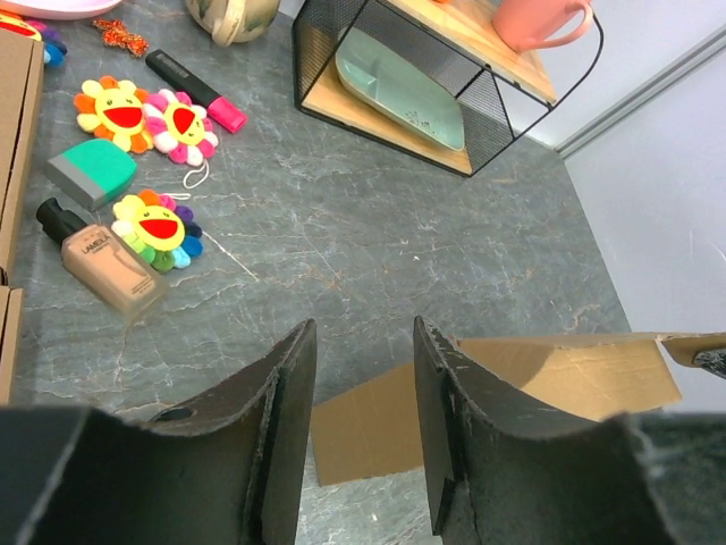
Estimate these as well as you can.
[request] depth check: pixel [488, 379] beyond pixel [33, 84]?
[reply] no
[request] Report the depth value at pixel [136, 342]. [metres] Just the number.
[reply] 0.321
[request] What's the camera's distance to pixel [203, 108]? [metres] Just the number.
[reply] 0.427
[request] how far is pixel [188, 68] from pixel [488, 379] in real life
[metres] Just the number.
[reply] 0.486
[request] Which one is deeper in the image, pixel [188, 68] or pixel [222, 430]?
[reply] pixel [188, 68]
[request] How far from the camera would you say pixel [483, 270] is? [metres] Just the number.
[reply] 0.607
[request] Let me check the distance from pixel [222, 430] to pixel [203, 108]. [metres] Just the number.
[reply] 0.433
